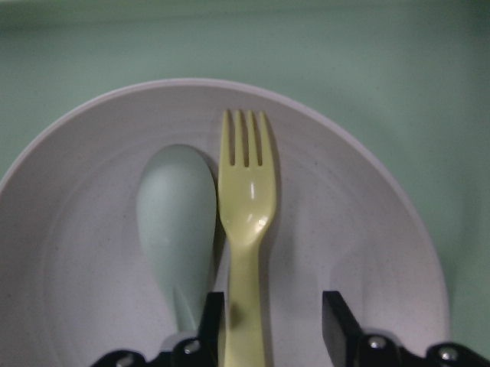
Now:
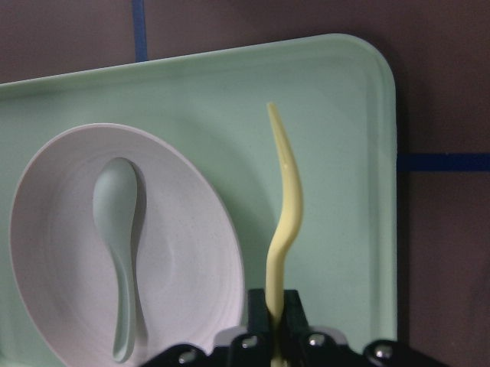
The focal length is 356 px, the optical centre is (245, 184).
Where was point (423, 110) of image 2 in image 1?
out of view
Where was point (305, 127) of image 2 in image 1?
out of view
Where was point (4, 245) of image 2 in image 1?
out of view
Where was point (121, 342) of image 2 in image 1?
out of view
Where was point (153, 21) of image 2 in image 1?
out of view
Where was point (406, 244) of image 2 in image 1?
out of view
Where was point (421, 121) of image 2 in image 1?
out of view
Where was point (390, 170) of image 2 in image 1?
out of view
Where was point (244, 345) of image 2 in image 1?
on the gripper
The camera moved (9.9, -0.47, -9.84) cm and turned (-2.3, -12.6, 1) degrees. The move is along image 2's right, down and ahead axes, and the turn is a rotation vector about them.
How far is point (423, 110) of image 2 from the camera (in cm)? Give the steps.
Same point in image 1: out of view, so can't triangulate
Estimated depth ≈ 19.3 cm
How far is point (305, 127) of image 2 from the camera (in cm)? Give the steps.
Same point in image 1: out of view, so can't triangulate
Estimated depth ≈ 21.6 cm
